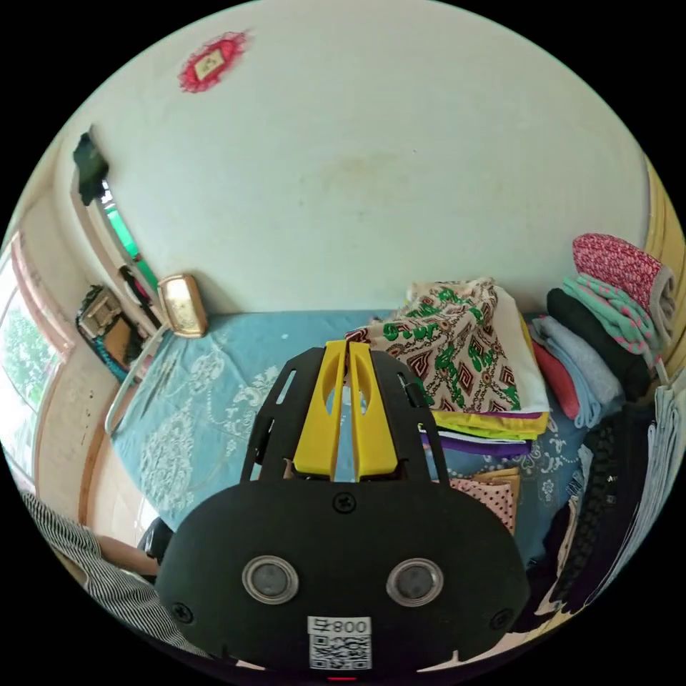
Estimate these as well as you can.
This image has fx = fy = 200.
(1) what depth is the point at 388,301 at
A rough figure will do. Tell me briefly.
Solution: 69 centimeters from the camera.
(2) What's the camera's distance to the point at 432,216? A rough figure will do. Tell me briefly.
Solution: 43 centimeters, roughly.
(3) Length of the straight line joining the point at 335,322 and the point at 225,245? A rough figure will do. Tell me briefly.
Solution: approx 53 centimeters
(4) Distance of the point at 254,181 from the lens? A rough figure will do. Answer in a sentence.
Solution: I'd say 43 centimeters.
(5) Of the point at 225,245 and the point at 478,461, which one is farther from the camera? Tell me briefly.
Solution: Looks like the point at 225,245.
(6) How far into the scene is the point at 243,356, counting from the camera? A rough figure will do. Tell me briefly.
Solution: Approximately 73 centimeters.
